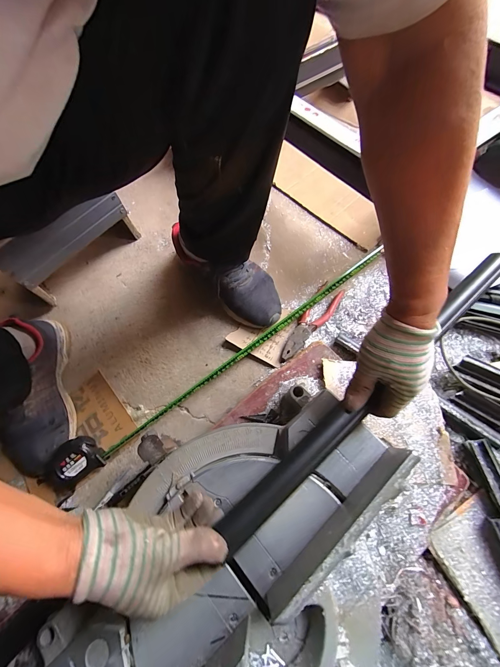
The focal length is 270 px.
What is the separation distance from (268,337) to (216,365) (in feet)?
0.37

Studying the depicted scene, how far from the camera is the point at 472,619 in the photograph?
35.3 centimetres

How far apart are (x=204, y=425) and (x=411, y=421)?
1.142 feet

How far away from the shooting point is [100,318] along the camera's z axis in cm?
58.3

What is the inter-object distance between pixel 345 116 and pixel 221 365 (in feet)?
1.58

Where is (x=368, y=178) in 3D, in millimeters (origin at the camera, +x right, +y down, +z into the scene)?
(120, -156, 274)

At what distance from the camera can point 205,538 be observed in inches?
10.46

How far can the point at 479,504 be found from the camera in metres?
0.41

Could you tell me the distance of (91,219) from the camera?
1.794ft

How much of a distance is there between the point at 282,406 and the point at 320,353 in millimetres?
118

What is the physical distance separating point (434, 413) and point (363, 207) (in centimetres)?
45.9

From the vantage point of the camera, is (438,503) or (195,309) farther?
(195,309)

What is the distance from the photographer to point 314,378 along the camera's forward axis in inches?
18.79

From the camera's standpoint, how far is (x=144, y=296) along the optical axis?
1.964 feet

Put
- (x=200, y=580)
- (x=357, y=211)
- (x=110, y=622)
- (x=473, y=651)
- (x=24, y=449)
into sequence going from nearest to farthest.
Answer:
1. (x=200, y=580)
2. (x=110, y=622)
3. (x=473, y=651)
4. (x=24, y=449)
5. (x=357, y=211)

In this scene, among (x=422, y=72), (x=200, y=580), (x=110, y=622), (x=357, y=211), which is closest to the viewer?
(x=422, y=72)

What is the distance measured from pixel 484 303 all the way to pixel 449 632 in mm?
516

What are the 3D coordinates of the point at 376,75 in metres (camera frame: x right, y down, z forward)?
(0.106, -0.215, 0.226)

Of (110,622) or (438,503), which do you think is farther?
(438,503)

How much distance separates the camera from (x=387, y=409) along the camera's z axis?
0.33 m

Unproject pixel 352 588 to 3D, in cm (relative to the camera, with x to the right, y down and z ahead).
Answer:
(11.7, 29.1, 31.0)

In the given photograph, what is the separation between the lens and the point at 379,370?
1.000ft

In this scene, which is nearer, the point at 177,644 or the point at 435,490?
the point at 177,644
